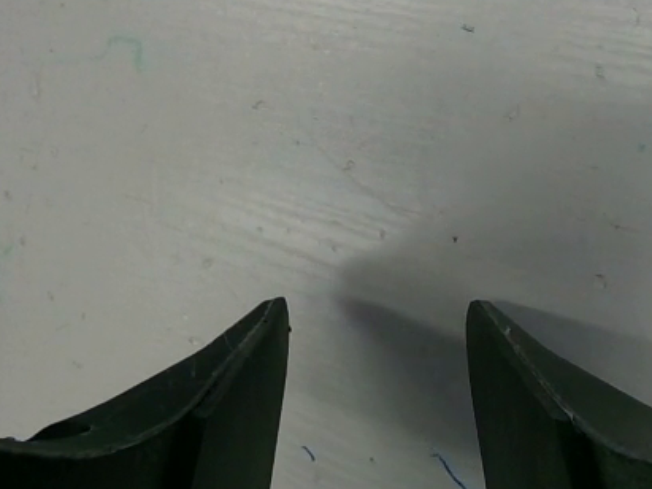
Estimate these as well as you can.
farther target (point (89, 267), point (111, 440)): Point (89, 267).
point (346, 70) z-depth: 15 centimeters.
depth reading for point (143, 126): 18 centimeters.
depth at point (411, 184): 15 centimeters.
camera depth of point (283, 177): 17 centimeters.
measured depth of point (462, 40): 14 centimeters.
